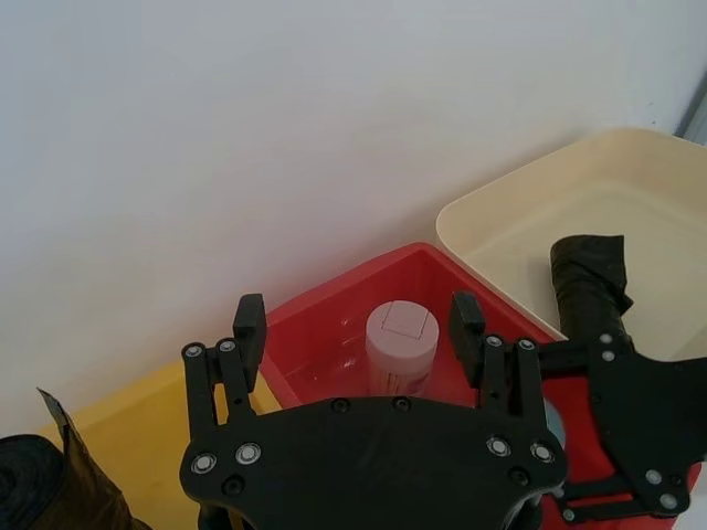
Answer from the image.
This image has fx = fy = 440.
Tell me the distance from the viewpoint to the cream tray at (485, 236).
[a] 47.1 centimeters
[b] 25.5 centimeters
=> a
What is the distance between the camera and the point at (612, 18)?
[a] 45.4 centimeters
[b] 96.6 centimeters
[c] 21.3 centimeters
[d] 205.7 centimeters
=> a
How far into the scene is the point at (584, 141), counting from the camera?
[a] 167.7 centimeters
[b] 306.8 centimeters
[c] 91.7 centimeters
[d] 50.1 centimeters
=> d
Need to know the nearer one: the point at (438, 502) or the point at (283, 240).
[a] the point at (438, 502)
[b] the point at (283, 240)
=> a
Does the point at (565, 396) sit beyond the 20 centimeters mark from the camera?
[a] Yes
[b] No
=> a
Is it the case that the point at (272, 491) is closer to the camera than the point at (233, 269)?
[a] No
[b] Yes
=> b
